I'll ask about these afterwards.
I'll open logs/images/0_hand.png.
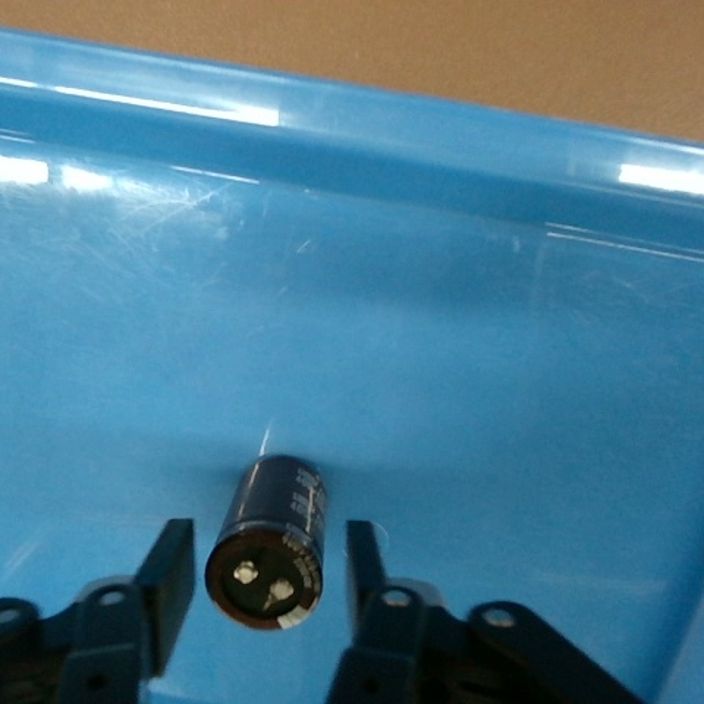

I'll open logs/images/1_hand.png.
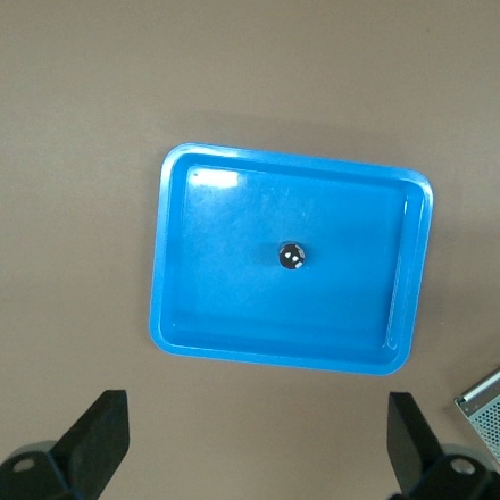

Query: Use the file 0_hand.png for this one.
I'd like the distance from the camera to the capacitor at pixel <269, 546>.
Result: 0.138 m
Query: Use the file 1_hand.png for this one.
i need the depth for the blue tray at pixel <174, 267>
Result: 0.563 m
